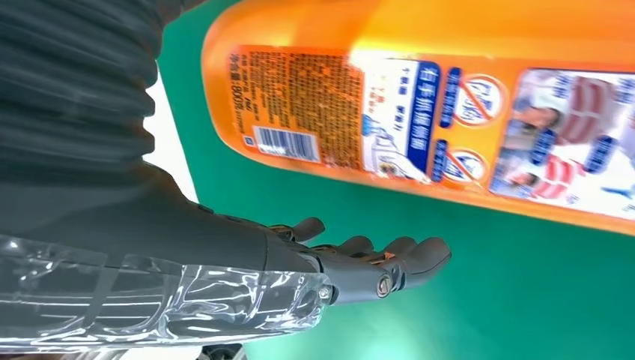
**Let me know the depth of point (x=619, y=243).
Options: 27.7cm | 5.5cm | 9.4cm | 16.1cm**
16.1cm

